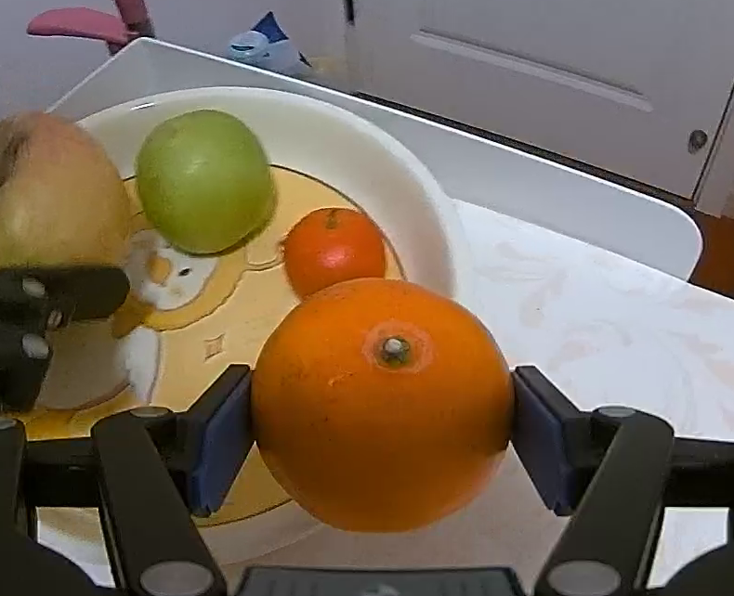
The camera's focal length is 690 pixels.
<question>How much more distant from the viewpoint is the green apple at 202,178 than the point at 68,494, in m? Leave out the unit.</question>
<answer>0.146</answer>
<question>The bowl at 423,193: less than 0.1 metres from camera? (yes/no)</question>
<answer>No</answer>
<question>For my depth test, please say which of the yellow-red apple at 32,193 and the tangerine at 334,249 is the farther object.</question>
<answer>tangerine</answer>
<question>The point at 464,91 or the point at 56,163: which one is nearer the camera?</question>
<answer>point at 56,163</answer>
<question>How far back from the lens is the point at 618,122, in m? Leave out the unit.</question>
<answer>1.214</answer>
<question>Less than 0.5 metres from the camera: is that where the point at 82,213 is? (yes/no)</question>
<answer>Yes</answer>
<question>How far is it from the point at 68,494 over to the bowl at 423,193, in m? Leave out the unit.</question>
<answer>0.182</answer>
